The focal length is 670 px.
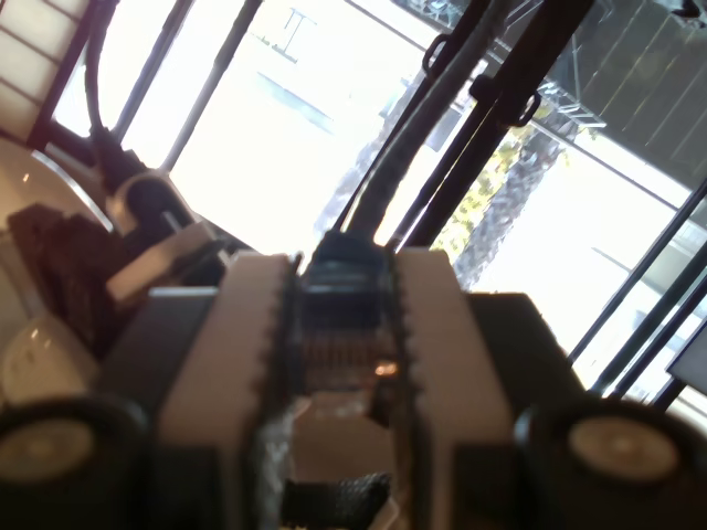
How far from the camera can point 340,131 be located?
11.255ft

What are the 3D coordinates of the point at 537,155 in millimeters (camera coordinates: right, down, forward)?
(988, -605, 3575)

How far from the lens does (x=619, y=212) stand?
331.8 centimetres

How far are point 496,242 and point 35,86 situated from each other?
239.2 cm

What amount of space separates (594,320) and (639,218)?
0.57 m

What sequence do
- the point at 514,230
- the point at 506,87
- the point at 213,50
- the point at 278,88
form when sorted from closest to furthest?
the point at 506,87 < the point at 213,50 < the point at 278,88 < the point at 514,230

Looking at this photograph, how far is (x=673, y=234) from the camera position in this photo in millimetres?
2940

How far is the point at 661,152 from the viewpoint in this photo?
3572 millimetres

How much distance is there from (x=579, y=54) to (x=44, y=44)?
246.9cm

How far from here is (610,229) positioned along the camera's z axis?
3311 millimetres

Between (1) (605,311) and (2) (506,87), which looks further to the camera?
(1) (605,311)

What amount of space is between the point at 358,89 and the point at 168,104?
91.8 cm

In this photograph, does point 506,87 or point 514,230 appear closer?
point 506,87

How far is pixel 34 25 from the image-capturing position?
2.90 m

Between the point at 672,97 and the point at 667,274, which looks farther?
the point at 672,97

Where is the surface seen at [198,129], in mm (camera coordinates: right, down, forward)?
(-757, -694, 3351)

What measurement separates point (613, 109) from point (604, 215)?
0.57 m

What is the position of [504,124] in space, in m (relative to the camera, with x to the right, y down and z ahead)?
(0.592, -0.560, 2.604)

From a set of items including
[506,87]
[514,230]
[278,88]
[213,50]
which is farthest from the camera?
[514,230]

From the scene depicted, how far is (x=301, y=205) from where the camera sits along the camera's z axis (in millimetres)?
3591

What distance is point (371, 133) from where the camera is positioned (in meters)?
3.46

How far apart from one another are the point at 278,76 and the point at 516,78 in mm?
1251

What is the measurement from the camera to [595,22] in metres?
3.23
